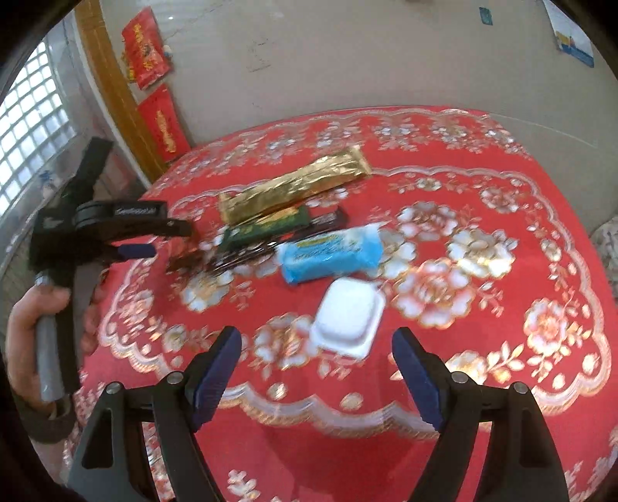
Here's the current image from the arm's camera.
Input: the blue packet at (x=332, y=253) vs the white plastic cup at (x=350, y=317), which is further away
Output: blue packet
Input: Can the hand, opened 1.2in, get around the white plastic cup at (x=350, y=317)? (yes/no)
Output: no
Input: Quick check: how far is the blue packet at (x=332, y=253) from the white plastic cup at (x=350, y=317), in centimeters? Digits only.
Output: 5.1
